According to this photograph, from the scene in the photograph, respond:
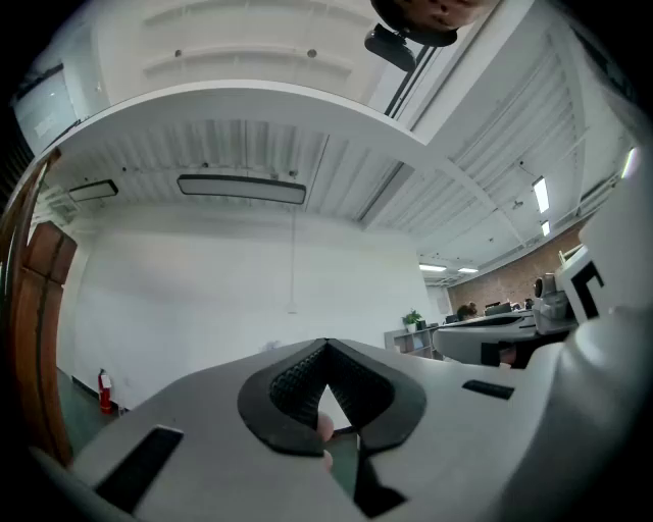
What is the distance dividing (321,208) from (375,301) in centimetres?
141.4

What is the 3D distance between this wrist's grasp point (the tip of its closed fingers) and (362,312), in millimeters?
1703

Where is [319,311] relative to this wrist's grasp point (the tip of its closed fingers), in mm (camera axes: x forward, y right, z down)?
(1426, -91, 464)

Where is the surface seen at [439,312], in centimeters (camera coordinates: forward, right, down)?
(534.7, 457.4, 210.7)

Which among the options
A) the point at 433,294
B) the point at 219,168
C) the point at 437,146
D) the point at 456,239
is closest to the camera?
the point at 437,146

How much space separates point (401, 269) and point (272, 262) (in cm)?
180.0

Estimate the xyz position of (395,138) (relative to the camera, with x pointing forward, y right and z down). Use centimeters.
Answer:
(98.8, 54.5, -100.0)

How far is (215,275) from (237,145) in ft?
4.216

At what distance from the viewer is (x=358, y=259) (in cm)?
199.2

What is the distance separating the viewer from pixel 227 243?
5.001 ft

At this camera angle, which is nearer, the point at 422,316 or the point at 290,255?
the point at 290,255

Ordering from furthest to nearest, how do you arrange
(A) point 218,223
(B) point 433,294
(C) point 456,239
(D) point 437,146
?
(B) point 433,294 > (C) point 456,239 > (A) point 218,223 > (D) point 437,146

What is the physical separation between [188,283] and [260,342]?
3.038 feet

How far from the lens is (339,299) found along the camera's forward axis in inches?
65.43

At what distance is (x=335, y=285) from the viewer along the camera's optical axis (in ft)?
5.639

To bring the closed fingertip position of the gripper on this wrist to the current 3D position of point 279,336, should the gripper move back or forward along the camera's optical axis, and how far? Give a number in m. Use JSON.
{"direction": "forward", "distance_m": 1.195}

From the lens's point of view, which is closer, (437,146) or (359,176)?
(437,146)

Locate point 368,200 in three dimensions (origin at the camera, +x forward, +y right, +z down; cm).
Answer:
(192.6, 54.4, -81.4)

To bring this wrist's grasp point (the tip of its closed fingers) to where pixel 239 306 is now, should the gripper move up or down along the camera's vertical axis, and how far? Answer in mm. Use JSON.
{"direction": "down", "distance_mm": 373}

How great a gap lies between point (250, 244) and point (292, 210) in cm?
74.9

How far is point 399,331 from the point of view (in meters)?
1.649

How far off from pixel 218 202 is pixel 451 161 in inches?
111.27

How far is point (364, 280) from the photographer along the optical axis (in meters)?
1.877

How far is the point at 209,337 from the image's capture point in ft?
3.580

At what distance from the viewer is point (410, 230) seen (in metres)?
2.640

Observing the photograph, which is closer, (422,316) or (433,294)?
(422,316)

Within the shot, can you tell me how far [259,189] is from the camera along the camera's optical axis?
121.3 centimetres
